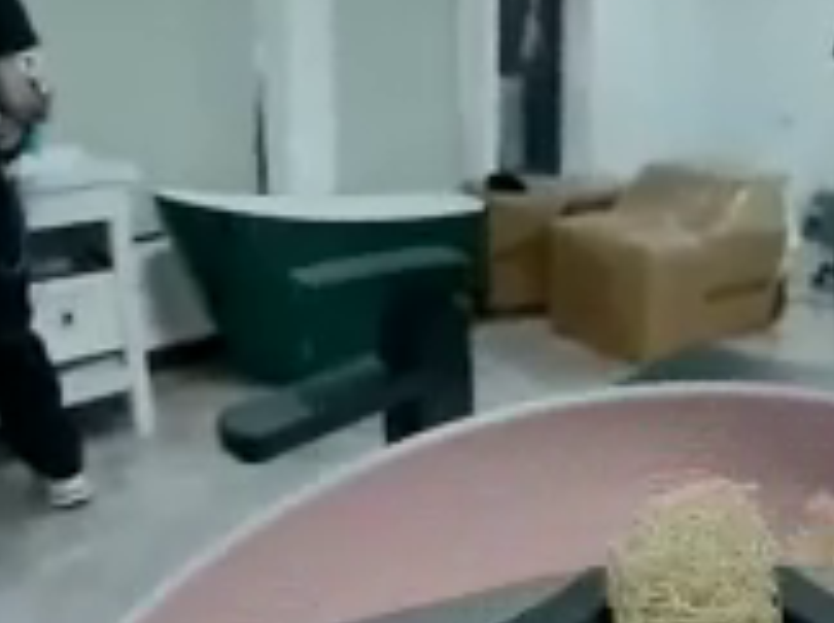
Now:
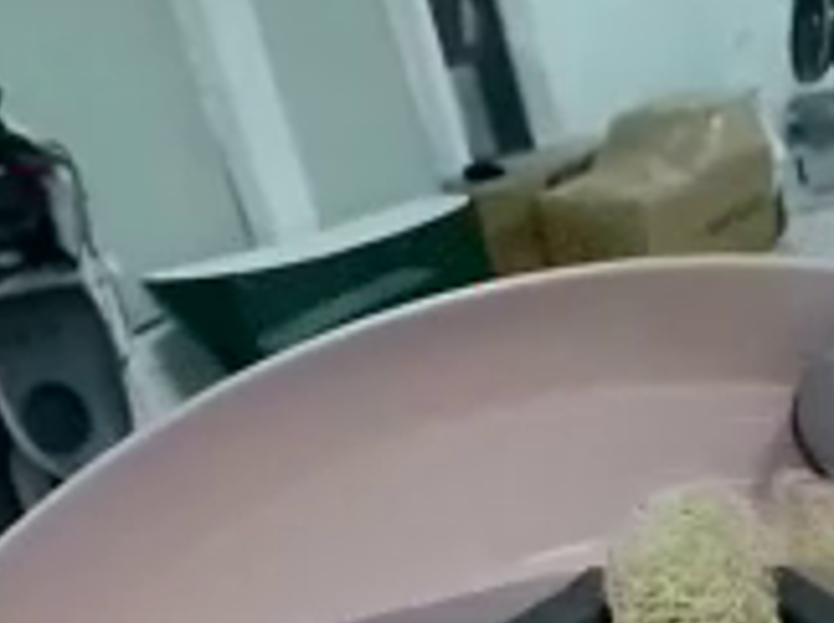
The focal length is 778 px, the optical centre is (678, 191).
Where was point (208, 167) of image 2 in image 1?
[243, 107]
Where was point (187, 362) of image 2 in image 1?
[171, 284]
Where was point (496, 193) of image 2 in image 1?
[512, 206]
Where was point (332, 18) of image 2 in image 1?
out of view
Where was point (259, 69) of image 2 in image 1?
[321, 28]
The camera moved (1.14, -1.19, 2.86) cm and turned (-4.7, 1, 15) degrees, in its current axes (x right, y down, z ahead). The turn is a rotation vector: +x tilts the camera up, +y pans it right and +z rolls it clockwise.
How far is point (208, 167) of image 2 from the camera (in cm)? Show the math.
Same point in image 1: (243, 107)
Lens distortion: too large to triangulate
Depth ≈ 274.9 cm
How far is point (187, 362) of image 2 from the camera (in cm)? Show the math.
Same point in image 1: (171, 284)
Lens distortion: too large to triangulate
Depth ≈ 238.6 cm
